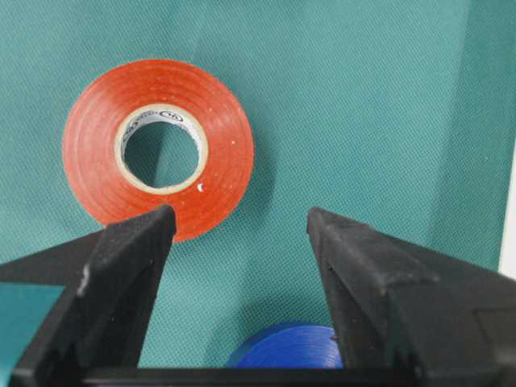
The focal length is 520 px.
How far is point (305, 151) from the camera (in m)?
0.236
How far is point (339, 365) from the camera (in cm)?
21.0
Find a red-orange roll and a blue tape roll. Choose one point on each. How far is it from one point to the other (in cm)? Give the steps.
Red-orange roll: at (140, 93), depth ≈ 20.8 cm
Blue tape roll: at (287, 344), depth ≈ 20.7 cm
Difference in the image plane ≈ 11.5 cm
Depth difference = 20.8 − 20.7 = 0.1 cm
Distance = √(difference in the image plane² + depth difference²) = √(11.5² + 0.1²) = 11.5 cm
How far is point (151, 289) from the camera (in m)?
0.131
